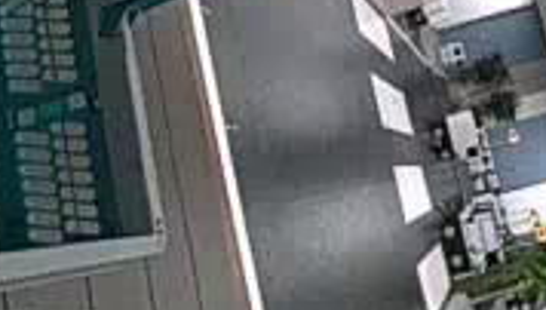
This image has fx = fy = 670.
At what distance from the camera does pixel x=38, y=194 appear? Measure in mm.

390

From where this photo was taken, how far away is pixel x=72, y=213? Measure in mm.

385

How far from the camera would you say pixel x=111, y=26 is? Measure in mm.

382

